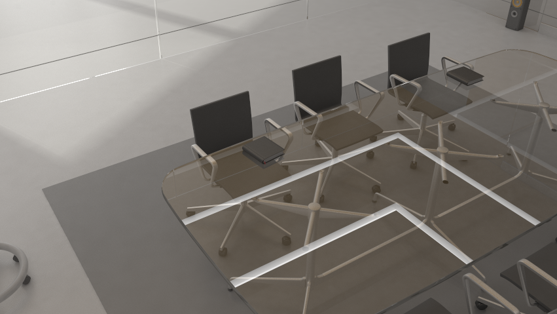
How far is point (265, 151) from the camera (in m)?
3.252
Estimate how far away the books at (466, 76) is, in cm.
394.8
